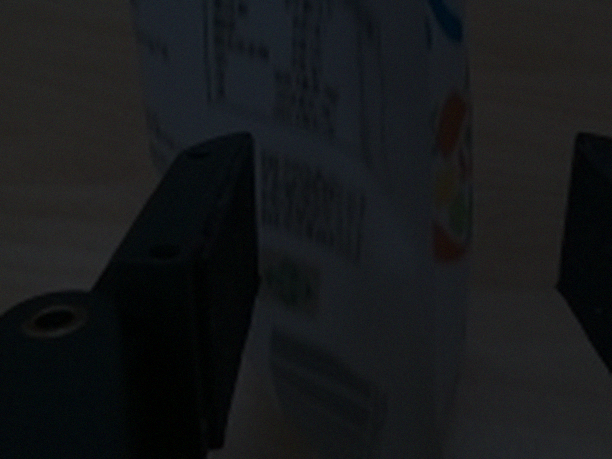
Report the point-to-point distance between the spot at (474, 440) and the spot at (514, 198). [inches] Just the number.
3.1
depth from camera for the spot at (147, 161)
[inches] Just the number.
9.5
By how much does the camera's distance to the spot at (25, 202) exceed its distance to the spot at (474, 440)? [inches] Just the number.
2.4
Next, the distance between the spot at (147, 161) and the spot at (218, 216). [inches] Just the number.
6.5
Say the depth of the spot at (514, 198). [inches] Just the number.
8.7
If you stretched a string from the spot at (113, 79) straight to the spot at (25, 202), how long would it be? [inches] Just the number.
2.5
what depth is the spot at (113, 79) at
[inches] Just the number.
10.8
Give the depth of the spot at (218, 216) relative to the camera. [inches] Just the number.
3.3
